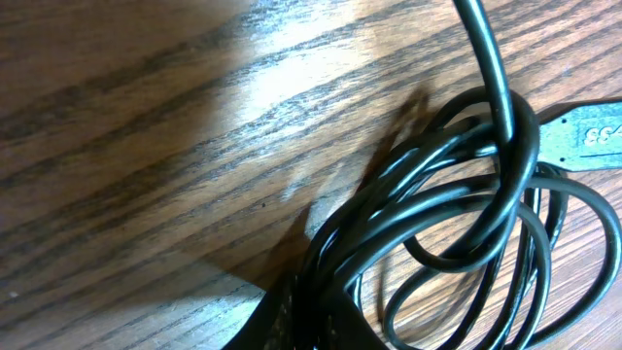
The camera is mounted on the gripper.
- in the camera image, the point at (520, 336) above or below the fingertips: below
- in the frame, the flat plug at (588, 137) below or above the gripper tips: above
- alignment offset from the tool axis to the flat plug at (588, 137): 9 cm to the right, 4 cm up
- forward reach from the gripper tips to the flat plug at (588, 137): 3 cm
